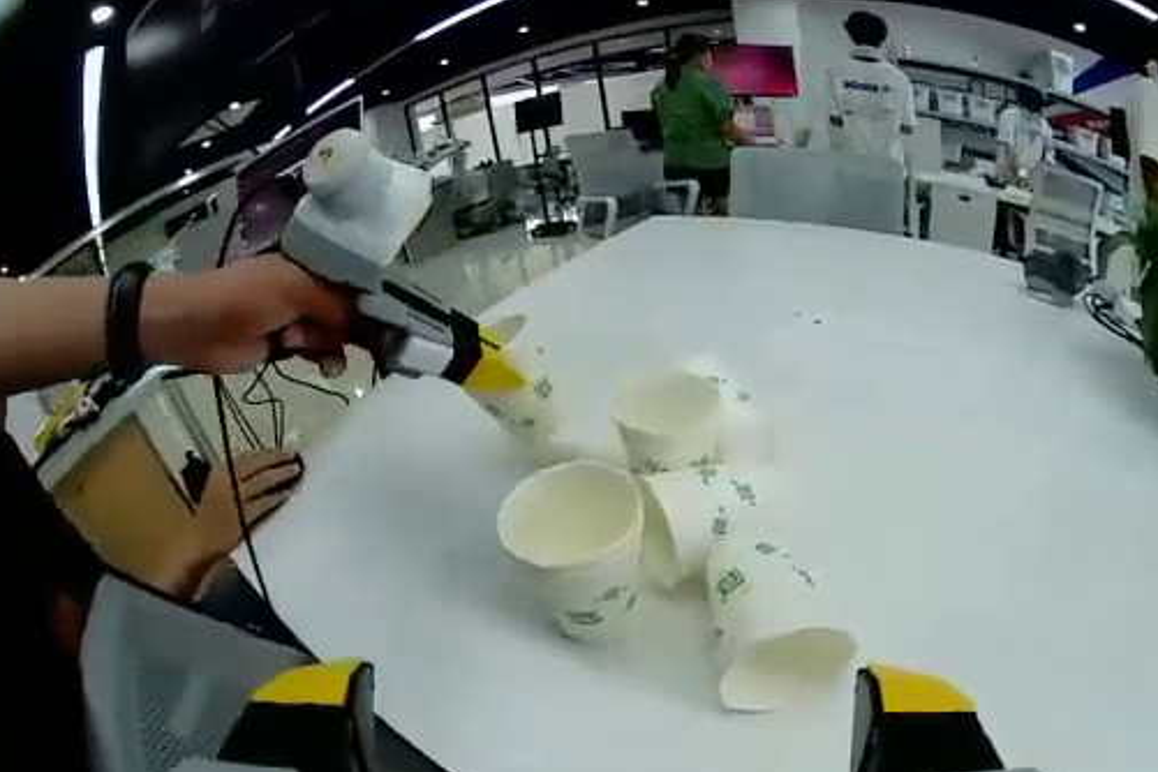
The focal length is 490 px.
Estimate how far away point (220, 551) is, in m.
0.362
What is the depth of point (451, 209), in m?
4.197
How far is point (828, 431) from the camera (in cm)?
40.2
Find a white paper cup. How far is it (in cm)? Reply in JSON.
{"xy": [569, 523], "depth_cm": 25.9}
